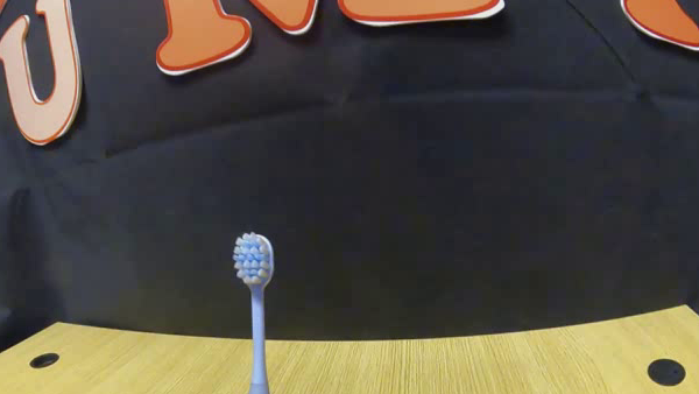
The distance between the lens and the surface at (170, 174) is 17 inches.
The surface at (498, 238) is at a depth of 14 inches.
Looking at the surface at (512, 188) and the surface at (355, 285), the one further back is the surface at (355, 285).
